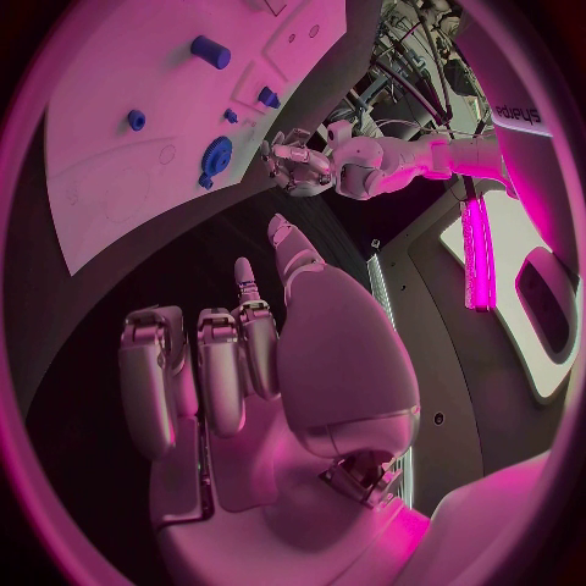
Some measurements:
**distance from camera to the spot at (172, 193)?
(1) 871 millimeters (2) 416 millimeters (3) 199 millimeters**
3

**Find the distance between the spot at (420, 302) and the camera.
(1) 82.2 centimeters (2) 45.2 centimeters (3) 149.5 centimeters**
3

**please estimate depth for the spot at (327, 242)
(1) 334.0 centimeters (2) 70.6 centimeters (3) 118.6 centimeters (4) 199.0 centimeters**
4

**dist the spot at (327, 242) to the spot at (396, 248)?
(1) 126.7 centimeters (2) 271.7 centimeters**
1

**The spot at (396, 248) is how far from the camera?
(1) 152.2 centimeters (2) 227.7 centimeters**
2

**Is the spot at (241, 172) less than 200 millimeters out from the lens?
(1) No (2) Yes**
1

